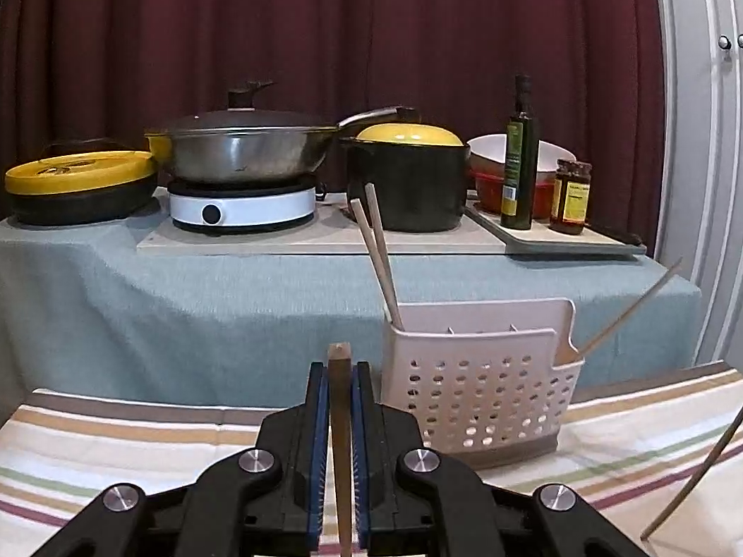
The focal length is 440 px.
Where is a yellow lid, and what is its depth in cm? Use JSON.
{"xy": [404, 133], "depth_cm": 67.8}
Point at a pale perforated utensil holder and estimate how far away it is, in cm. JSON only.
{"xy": [487, 375], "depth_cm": 33.7}
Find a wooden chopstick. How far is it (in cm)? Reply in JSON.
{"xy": [671, 509], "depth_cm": 24.5}
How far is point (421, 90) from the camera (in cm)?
98.7
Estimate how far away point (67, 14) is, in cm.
81.1
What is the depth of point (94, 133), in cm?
95.8
